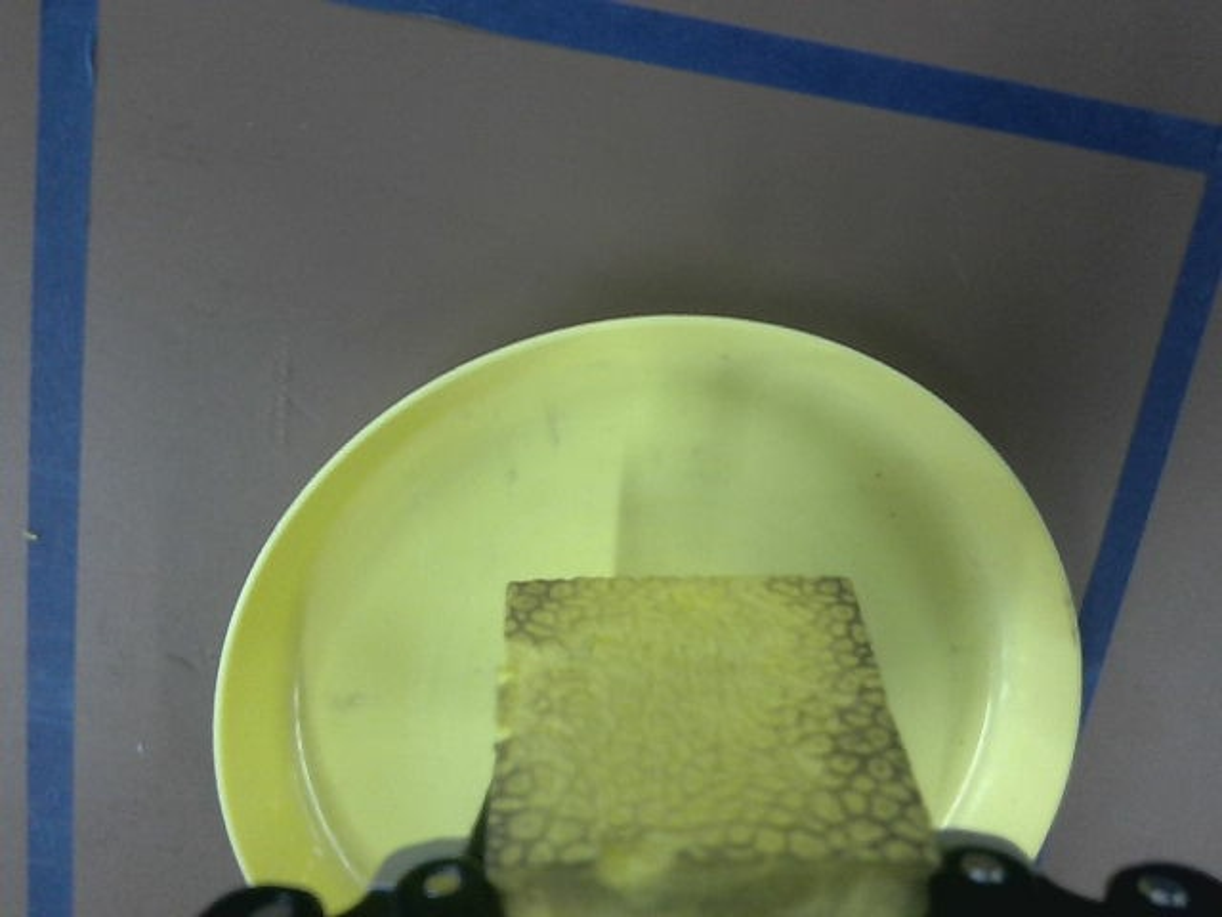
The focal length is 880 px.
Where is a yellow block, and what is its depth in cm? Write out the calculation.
Location: (697, 736)
Opposite edges: (495, 746), (904, 746)
Apparent size = 904 − 495 = 409 px
Actual size ≈ 5.8 cm
Distance = focal length × actual size / apparent size = 880 × 5.8 / 409 = 12.5 cm
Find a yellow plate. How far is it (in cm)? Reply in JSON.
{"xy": [631, 419], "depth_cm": 18.6}
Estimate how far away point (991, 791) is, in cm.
13.2
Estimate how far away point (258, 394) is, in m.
0.18
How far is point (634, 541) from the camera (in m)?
0.20
